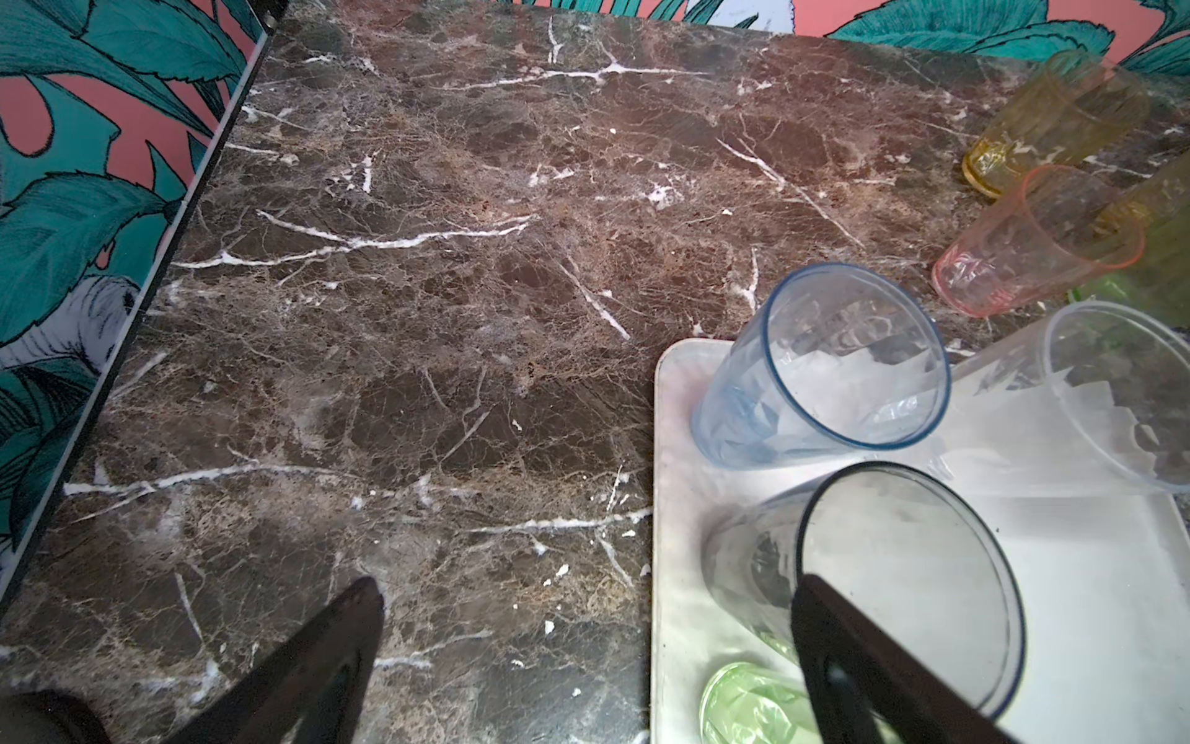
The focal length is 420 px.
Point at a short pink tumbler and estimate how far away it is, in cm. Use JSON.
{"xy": [1035, 223], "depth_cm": 28.8}
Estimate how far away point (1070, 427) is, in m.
0.185
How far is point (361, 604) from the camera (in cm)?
8.8
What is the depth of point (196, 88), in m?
0.416
